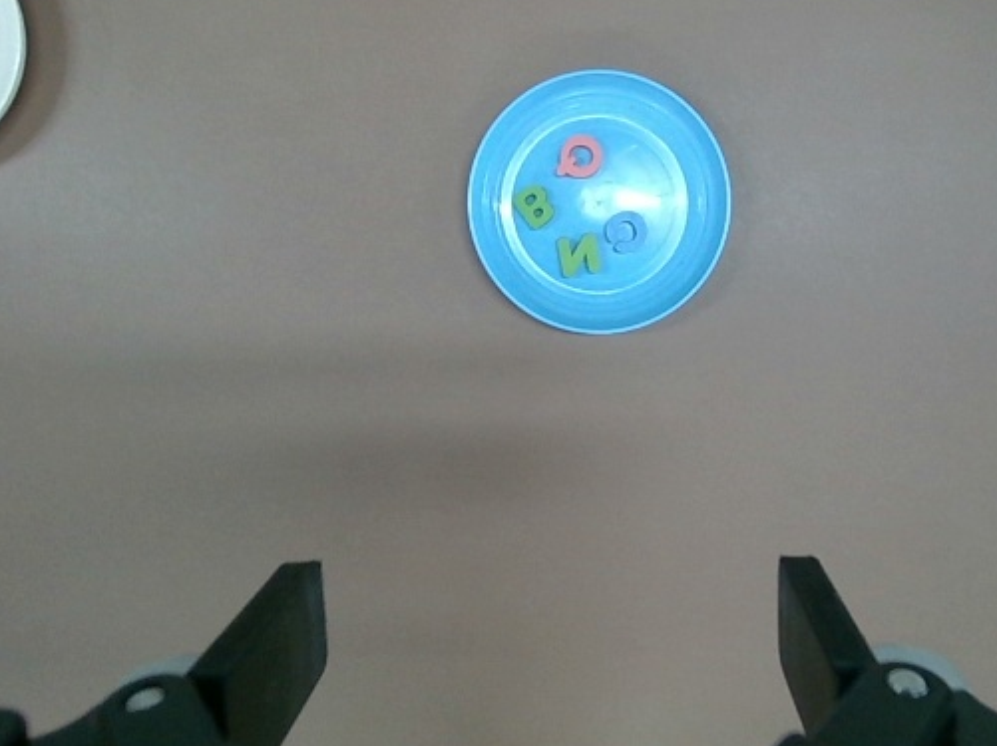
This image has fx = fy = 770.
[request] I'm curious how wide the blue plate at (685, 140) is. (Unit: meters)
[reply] Approximately 0.197 meters.
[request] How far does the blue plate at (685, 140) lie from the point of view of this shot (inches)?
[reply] Approximately 23.1 inches.
